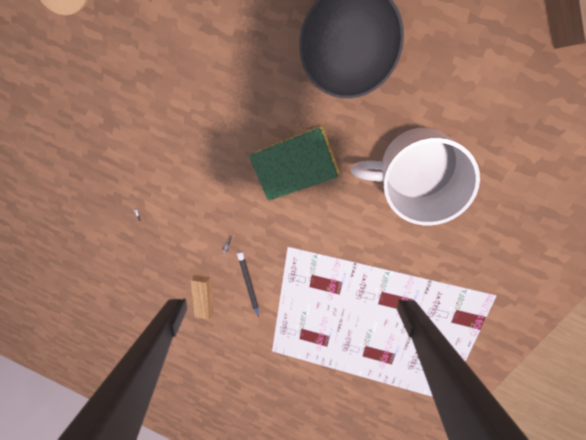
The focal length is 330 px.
Q: Is the mug located at (425,176) less than 0.45m away from the gripper tips or not? Write 1 for yes and 0 for no.
A: 1
Q: Does aligning the hand with point (455,10) involve moving right? Write 1 for yes and 0 for no.
A: 1
Q: Where does the block located at (202,297) sit, left or right, with respect to the gripper?
A: For the block located at (202,297), it's left.
Q: Looking at this frame, should the TCP go left to align with the bolt located at (227,244)? Write 1 for yes and 0 for no.
A: 1
Q: Is the bowl located at (351,45) less than 0.2m from the gripper's fingertips? Write 1 for yes and 0 for no.
A: 0
